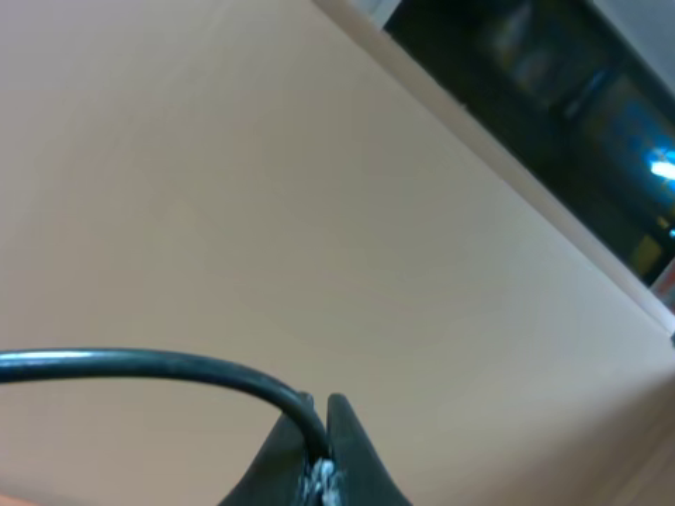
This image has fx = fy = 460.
1. Figure out whether the point at (415,165) or the point at (560,242) is nearer the camera.
point at (415,165)
2. How far off is the point at (394,260) from whoever took this picture? Report lengths in centimetres. Just the number.
65.1
3. What's the distance from my viewpoint to the point at (99,429)? Report lengths in centimetres. Just the number.
60.4
4. Now determine: the point at (529,184) or the point at (540,454), which is farther from the camera?
point at (540,454)
